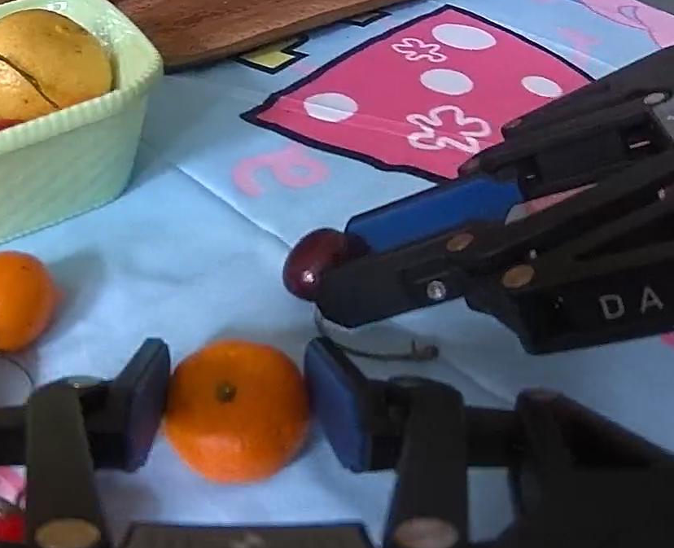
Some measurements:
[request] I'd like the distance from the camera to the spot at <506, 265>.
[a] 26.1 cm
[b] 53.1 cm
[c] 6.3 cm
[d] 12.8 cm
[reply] d
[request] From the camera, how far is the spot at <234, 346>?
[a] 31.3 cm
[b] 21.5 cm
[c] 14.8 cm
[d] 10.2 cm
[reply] c
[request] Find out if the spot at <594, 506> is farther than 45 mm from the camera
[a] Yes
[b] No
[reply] a
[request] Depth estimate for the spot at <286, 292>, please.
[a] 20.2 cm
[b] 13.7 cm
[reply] a
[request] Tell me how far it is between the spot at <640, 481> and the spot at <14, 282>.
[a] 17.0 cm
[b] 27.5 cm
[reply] a
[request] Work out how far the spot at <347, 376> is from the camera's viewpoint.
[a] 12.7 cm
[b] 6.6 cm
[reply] a
